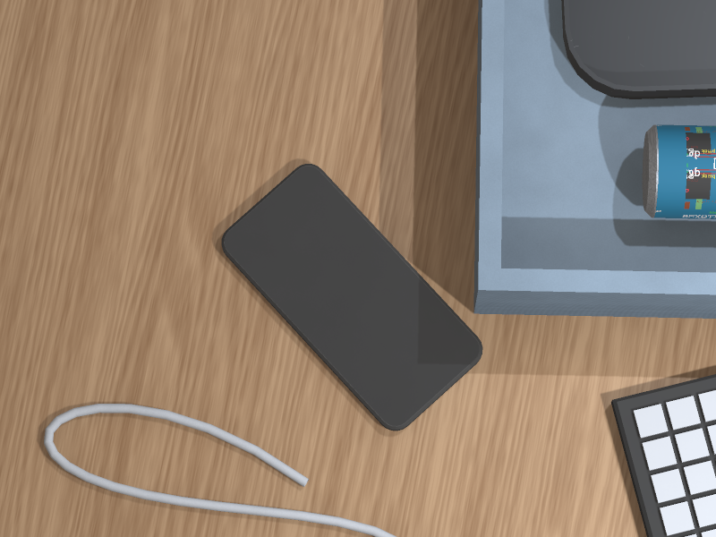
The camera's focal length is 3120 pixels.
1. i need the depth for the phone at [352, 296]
The camera is 179 cm from the phone at [352, 296].
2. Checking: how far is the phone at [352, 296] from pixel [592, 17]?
It comes to 22 cm.
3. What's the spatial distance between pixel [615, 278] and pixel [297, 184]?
Around 20 cm, point to point.
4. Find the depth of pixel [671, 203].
It's 176 cm away.
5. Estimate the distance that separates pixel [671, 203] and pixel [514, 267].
Looks like 10 cm.
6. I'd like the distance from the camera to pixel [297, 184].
Roughly 180 cm from the viewpoint.
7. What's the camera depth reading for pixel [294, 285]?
179 cm, roughly.
